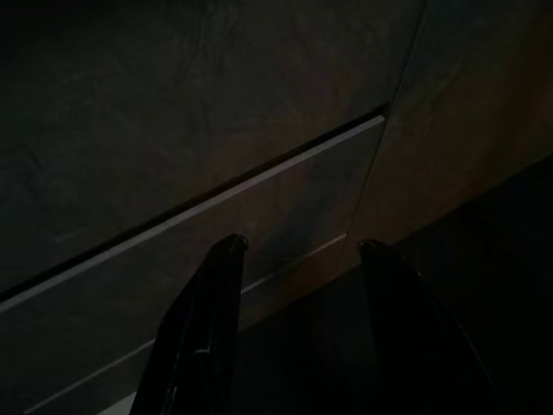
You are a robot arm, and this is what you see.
camera to the drawer fronts at (x=217, y=199) distance pls
(Unit: centimetres) Number only.
27.5
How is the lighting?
Very dark and dim
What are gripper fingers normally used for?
They are used for grasping and holding objects.
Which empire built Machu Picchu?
The Inca Empire built Machu Picchu.
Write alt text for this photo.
Two black gripper fingers in front of grey panels with pale edges in a dim room.
